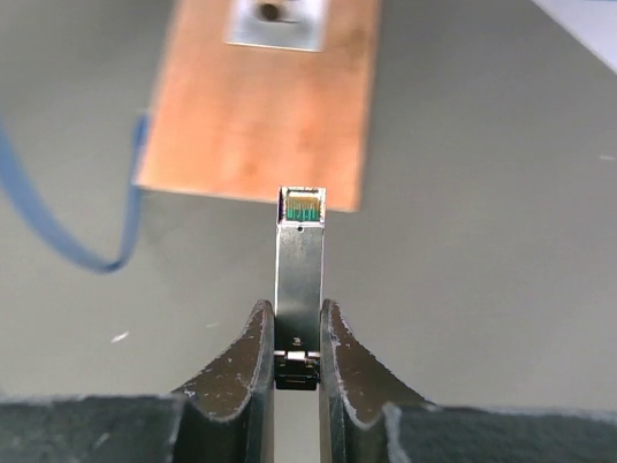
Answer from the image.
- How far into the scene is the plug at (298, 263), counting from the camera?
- around 5.1 in
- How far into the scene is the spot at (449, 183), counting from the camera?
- around 18.3 in
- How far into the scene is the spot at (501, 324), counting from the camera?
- around 16.8 in
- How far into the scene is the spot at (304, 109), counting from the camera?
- around 18.8 in
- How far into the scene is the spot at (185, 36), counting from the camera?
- around 19.8 in
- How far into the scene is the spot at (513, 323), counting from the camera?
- around 16.8 in
